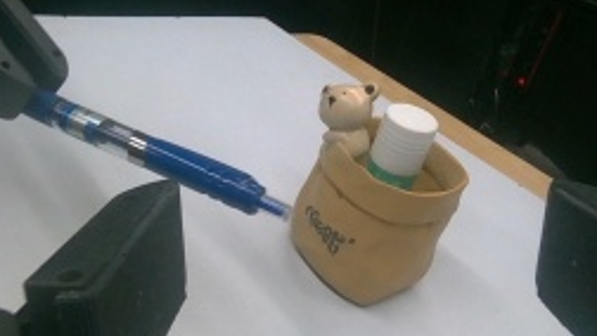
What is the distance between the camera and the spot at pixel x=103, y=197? 304 mm.
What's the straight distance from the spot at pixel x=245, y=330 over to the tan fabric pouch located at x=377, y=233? 79 mm.
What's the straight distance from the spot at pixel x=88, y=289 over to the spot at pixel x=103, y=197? 257 mm.
